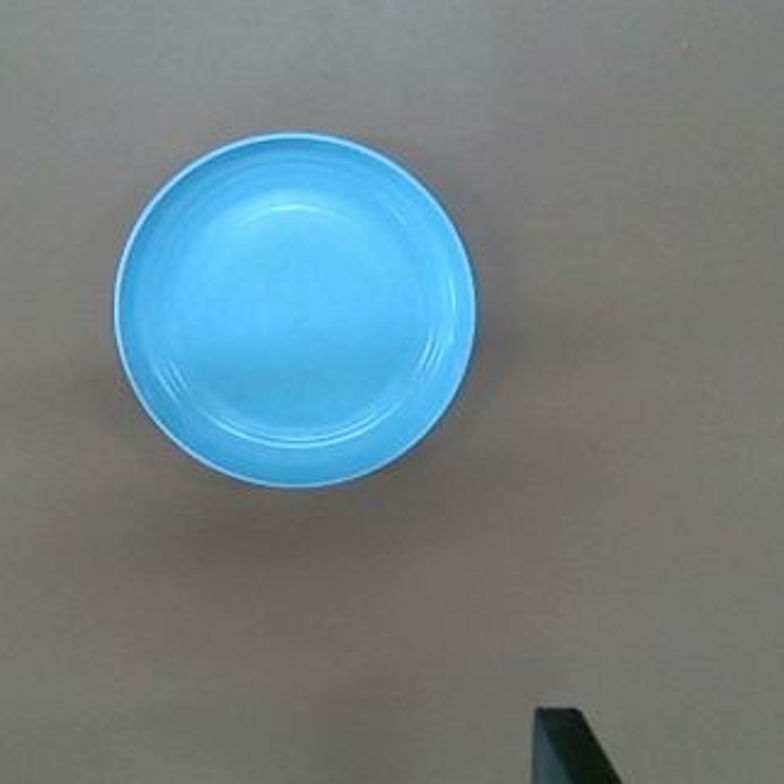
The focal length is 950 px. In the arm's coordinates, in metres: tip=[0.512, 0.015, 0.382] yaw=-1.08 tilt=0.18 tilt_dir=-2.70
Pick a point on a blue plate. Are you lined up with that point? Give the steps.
Blue plate: pixel (295, 300)
Going straight down, the gripper lands at: (302, 302)
Gap right in the picture ≈ -0.003 m
Gap up in the picture ≈ 0.001 m
Picture right, in the arm's axes = (cos(yaw), sin(yaw)) = (cos(-1.08), sin(-1.08)) = (0.471, -0.882)
Picture up, in the arm's axes = (-sin(yaw), cos(yaw)) = (0.882, 0.471)
Move = gap right × picture right + gap up × picture up = -0.003 × (0.471, -0.882) + 0.001 × (0.882, 0.471) = (-0.001, 0.003) m
Target = tip + move = (0.512, 0.015) + (-0.001, 0.003) = (0.511, 0.018) m
Distance to move = √((-0.001)² + 0.003²) = 0.003 m
Lined up (within 0.02 m)? 0.003 < 0.02, so yes
